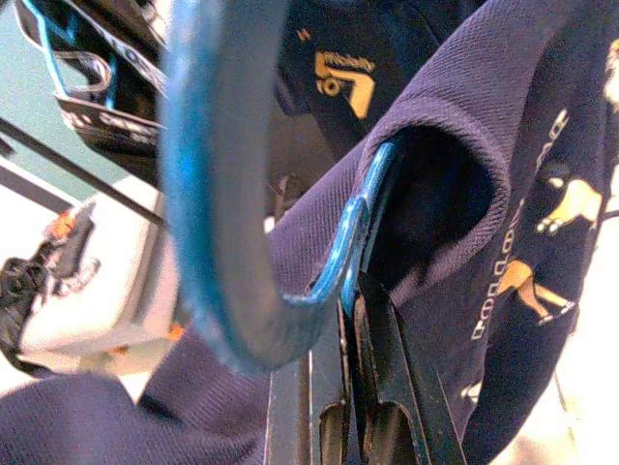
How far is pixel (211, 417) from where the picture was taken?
Roughly 10.6 centimeters.
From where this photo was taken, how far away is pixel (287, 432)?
Roughly 6.3 centimeters.
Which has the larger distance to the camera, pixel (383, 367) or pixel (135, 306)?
Pixel (135, 306).
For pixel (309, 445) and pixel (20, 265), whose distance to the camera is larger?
Pixel (20, 265).
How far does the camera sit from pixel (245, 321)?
Roughly 6.6 centimeters.
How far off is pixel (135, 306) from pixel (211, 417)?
Roughly 103.5 centimeters.
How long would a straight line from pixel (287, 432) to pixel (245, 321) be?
Roughly 1.9 centimeters.
